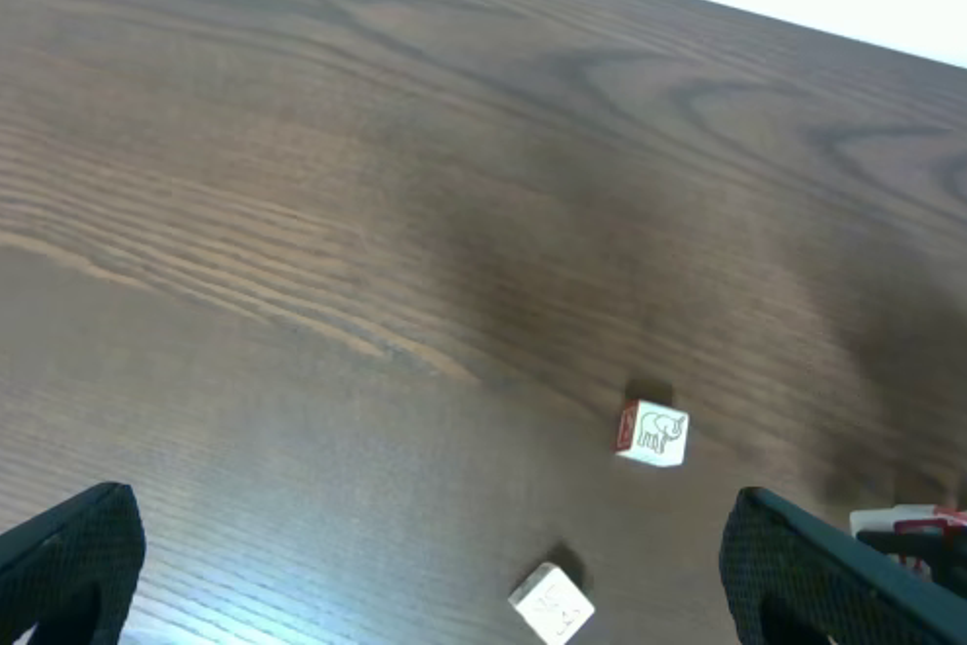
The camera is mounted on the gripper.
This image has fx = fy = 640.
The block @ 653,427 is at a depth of 36.4 centimetres.
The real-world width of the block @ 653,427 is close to 3.6 centimetres.
